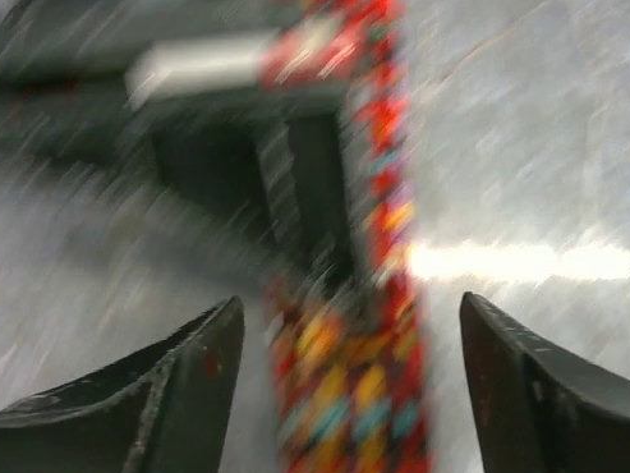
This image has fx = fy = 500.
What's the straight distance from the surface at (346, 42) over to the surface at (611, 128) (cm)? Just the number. 13.5
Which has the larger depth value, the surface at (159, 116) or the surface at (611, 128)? surface at (611, 128)
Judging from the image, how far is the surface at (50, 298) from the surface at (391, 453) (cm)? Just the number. 13.3
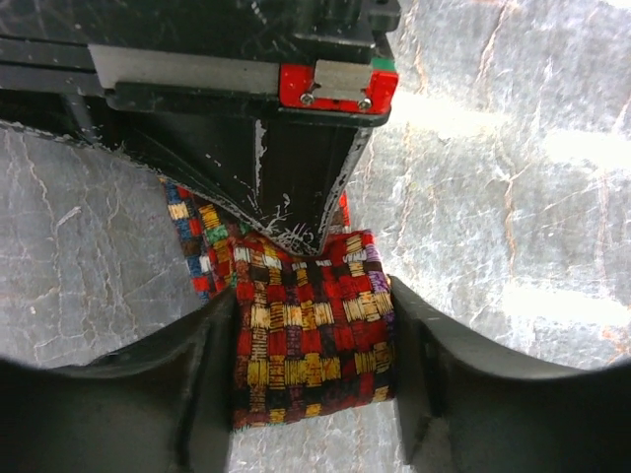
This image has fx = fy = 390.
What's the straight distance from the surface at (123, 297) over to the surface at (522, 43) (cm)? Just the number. 19.1
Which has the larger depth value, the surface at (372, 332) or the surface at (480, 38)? surface at (480, 38)
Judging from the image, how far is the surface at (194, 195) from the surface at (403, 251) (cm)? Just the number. 8.9
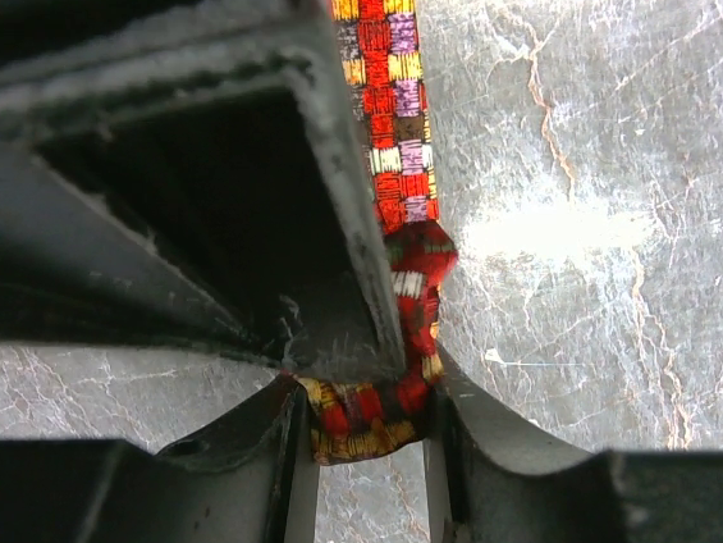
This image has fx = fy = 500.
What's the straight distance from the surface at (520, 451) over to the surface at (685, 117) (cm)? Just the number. 10.5
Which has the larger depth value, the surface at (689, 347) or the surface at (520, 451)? surface at (689, 347)
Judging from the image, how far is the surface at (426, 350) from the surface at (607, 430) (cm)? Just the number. 8.6
